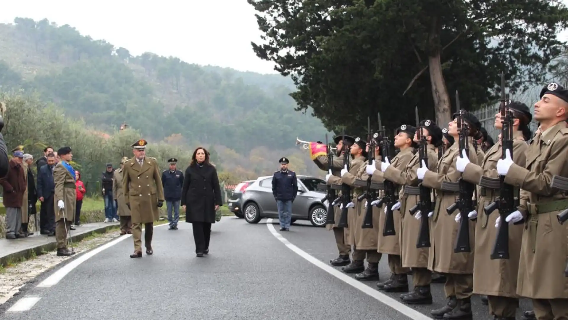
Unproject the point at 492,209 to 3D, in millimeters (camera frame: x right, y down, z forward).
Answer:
(1526, 359, 5730)

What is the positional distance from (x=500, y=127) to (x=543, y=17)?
57.0ft

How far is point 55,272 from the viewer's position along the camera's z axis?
1036 centimetres

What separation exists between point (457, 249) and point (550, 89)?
1.78m

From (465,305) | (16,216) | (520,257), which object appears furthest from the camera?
(16,216)

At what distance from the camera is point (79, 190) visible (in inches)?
786

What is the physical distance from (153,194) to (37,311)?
5693mm

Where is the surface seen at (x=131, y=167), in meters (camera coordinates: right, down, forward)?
(-2.51, 0.13, 12.88)

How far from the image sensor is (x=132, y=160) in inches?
510

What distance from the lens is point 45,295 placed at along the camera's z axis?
820 cm

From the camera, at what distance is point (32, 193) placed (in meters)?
17.4

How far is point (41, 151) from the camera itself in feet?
122

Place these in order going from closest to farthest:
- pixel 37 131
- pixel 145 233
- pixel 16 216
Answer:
pixel 145 233
pixel 16 216
pixel 37 131

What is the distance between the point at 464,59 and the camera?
23781 millimetres

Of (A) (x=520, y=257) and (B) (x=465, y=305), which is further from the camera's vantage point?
(B) (x=465, y=305)

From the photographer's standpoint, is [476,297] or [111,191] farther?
[111,191]

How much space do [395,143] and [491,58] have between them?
17.4 m

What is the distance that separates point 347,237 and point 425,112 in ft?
53.9

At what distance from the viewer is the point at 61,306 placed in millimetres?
7531

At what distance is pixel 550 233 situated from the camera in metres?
5.09

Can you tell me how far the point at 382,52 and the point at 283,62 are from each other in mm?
5443

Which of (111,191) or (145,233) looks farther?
(111,191)

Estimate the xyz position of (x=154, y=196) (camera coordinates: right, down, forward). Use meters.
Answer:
(-2.13, 0.59, 12.91)
